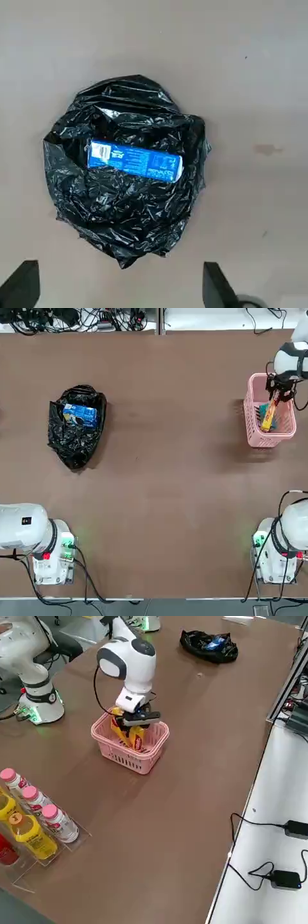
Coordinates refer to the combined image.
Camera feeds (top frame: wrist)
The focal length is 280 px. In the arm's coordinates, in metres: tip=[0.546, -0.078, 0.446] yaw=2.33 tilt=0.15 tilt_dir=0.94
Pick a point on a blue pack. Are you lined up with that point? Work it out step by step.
Blue pack: pixel (134, 159)
Spot straight below the gripper: (130, 148)
Gap right in the picture ≈ 0.007 m
Gap up in the picture ≈ -0.023 m
Picture right, in the arm's axes = (cos(yaw), sin(yaw)) = (cos(2.33), sin(2.33)) = (-0.688, 0.725)
Picture up, in the arm's axes = (-sin(yaw), cos(yaw)) = (-0.725, -0.688)
Move = gap right × picture right + gap up × picture up = 0.007 × (-0.688, 0.725) + (-0.023) × (-0.725, -0.688) = (0.012, 0.021) m
New position = tip + move = (0.546, -0.078) + (0.012, 0.021) = (0.558, -0.057) m
Distance to move = √(0.012² + 0.021²) = 0.024 m
Lined up (within 0.02 m)? 0.024 ≥ 0.02, so no
